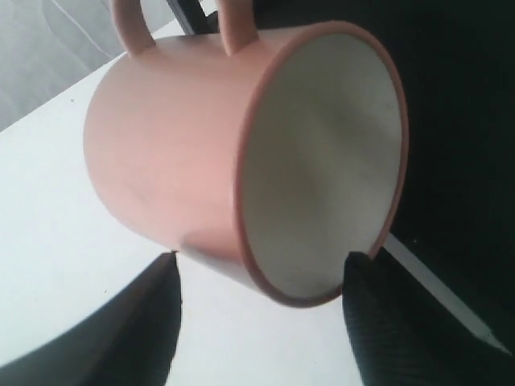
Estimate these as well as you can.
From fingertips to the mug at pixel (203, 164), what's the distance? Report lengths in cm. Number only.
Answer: 4.2
